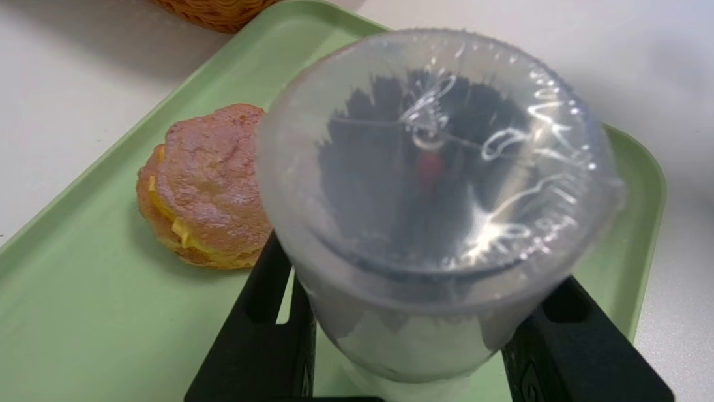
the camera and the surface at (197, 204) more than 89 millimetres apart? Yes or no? yes
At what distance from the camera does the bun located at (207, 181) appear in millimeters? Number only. 162
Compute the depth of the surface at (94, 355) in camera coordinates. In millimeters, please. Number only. 181
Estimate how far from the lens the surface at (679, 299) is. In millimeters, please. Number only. 209
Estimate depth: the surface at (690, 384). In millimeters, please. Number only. 188
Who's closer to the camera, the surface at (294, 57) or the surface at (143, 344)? surface at (143, 344)
